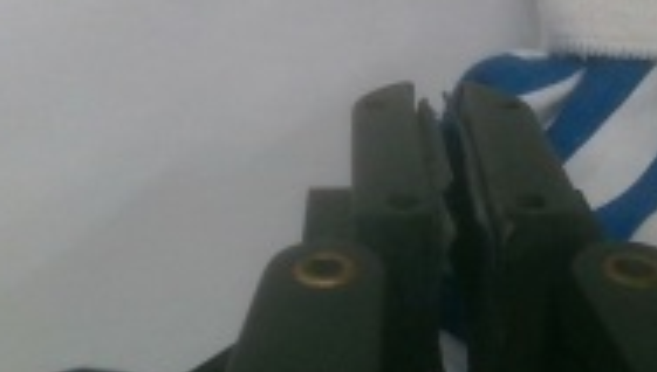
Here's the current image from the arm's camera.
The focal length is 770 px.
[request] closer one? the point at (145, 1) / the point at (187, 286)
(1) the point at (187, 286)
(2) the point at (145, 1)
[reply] (1)
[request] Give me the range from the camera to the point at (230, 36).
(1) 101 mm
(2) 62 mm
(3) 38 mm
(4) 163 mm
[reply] (4)
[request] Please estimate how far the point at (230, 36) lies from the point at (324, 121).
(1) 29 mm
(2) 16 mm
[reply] (1)
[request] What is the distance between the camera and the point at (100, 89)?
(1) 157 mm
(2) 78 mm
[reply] (1)
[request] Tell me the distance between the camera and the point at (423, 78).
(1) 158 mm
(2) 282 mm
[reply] (1)
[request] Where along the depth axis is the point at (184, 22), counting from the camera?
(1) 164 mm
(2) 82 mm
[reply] (1)
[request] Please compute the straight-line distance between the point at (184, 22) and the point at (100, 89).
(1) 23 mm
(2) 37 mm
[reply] (1)
